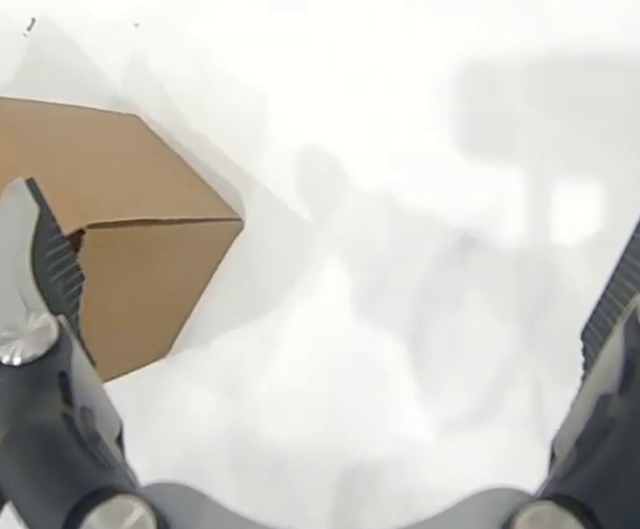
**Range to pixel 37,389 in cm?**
8.1

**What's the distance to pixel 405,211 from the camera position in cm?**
21.3

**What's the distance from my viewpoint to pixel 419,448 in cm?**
22.4

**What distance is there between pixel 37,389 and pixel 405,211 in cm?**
15.4

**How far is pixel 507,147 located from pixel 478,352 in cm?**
7.0

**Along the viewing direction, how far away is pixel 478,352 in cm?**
20.9

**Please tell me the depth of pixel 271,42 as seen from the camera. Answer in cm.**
22.9

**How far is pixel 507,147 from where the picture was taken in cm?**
19.4

